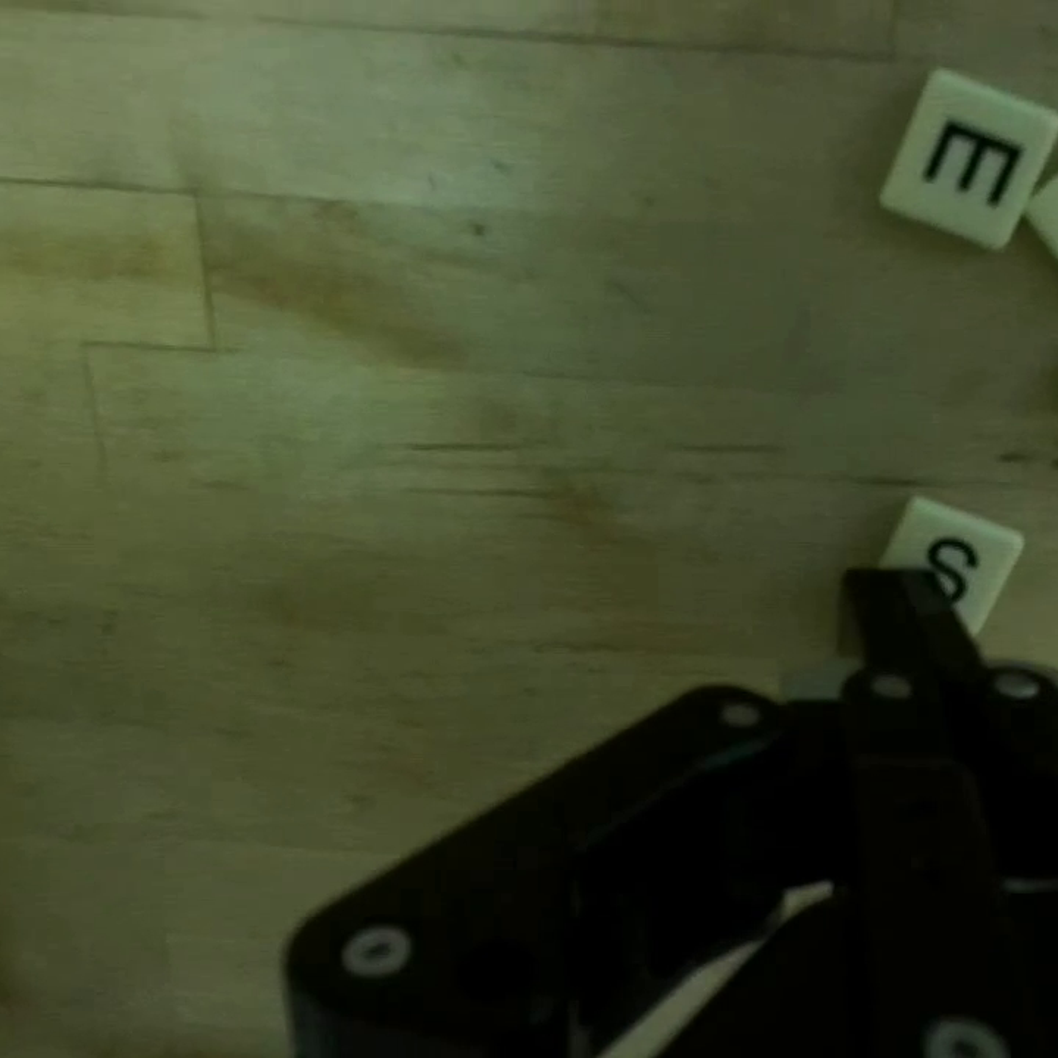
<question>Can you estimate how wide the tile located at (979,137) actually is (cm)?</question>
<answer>It's about 1.9cm across.</answer>
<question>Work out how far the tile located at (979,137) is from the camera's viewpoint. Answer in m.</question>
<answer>The depth is 0.144m.</answer>
